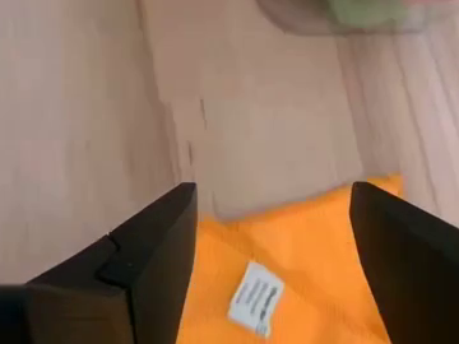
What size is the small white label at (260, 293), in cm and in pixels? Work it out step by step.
Physical size ≈ 2.8 cm
Endpoints: (245, 327), (271, 272)
Size in pixels = √((271 − 245)² + (327 − 272)²) = 61 px
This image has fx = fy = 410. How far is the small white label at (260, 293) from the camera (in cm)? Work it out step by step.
Depth = focal length × physical size ÷ size in pixels = 410 × 2.8 ÷ 61 = 18.8 cm
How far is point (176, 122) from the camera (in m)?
0.204
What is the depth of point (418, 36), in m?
0.293
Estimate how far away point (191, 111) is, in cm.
20.9
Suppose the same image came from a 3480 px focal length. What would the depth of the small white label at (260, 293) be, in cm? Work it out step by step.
Depth = focal length × physical size ÷ size in pixels = 3480 × 2.8 ÷ 61 = 159.7 cm
